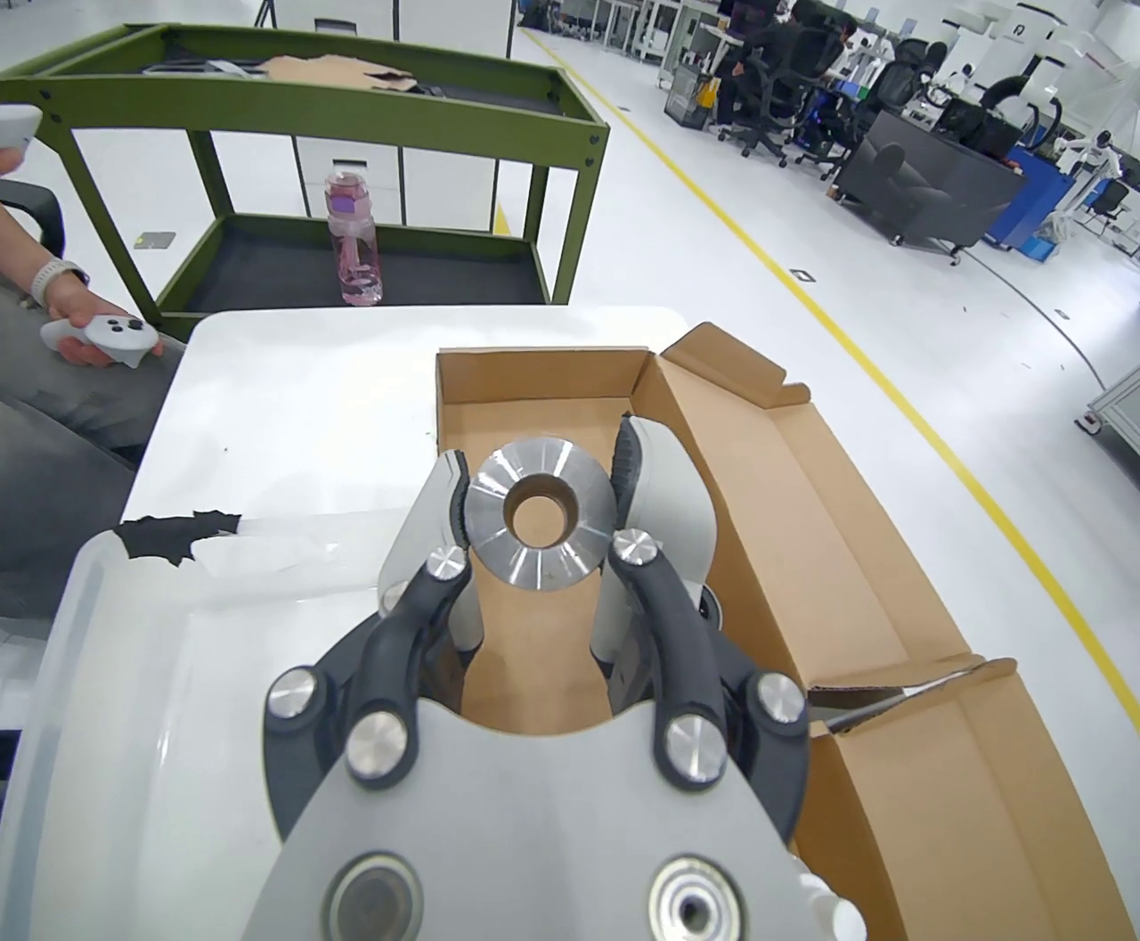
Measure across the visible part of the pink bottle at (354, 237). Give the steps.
True span: about 7.6 cm
Endpoints: (332, 241), (376, 235)
Apparent span = sqrt((376 - 332)^2 + (241 - 235)^2) = 44 px
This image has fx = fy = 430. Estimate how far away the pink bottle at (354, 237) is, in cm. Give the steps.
Depth = focal length * true span / apparent span = 430 * 7.6 / 44 = 74.3 cm
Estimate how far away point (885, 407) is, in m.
1.586
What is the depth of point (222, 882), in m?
0.213
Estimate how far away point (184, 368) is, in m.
0.424
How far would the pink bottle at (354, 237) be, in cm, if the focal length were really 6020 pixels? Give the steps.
Depth = focal length * true span / apparent span = 6020 * 7.6 / 44 = 1039.8 cm
